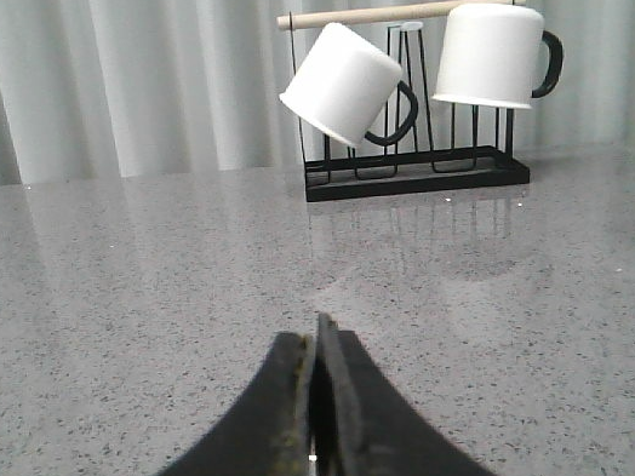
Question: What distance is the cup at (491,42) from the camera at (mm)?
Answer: The z-distance from the camera to the cup at (491,42) is 528 mm.

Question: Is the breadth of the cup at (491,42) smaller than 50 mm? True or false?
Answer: false

